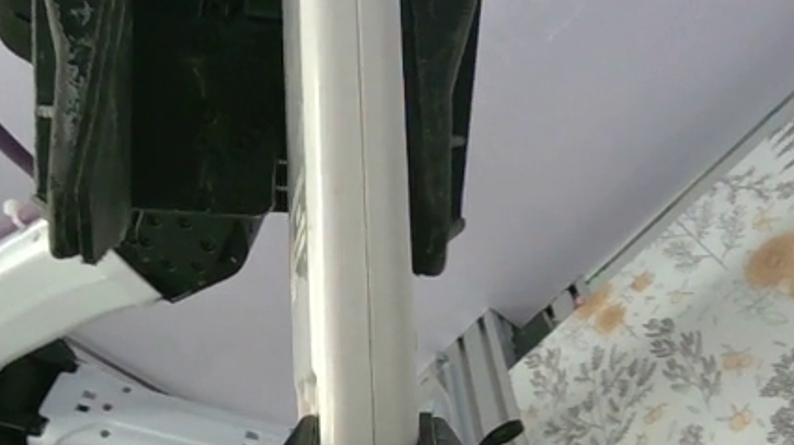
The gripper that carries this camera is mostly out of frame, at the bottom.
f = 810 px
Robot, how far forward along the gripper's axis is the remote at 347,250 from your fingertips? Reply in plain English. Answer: Estimated 0.4 inches.
